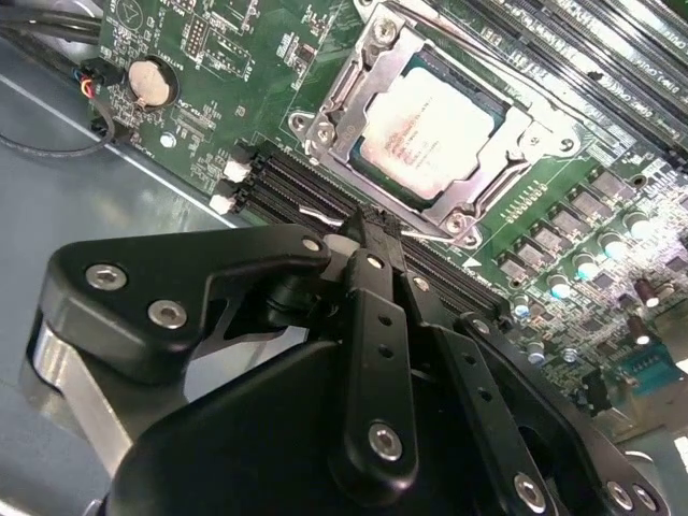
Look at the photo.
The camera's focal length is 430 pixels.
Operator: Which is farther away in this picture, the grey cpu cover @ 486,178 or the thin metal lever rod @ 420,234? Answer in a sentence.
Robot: It's the thin metal lever rod.
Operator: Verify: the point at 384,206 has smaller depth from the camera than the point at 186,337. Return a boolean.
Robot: false
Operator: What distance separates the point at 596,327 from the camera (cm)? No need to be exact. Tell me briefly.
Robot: About 21 cm.
